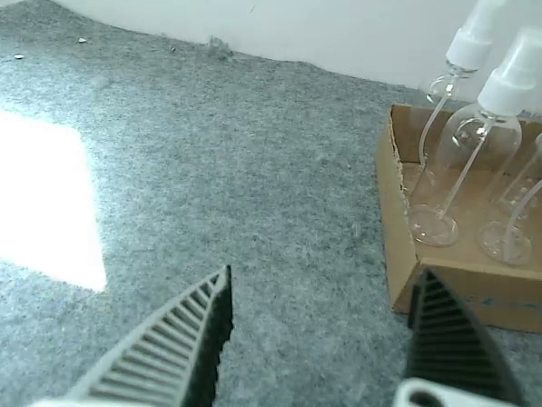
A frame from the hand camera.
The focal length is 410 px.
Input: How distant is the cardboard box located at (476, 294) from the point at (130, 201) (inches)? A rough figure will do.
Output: I'd say 9 in.
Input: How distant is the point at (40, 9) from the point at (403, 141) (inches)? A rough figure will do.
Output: I'd say 18 in.
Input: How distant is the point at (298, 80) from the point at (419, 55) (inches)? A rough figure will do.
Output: I'd say 5 in.
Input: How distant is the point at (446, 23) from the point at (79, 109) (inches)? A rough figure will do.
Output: I'd say 14 in.
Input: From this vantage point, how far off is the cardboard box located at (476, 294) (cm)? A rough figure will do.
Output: Estimated at 22 cm.
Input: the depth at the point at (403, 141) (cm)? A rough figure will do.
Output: Around 33 cm.
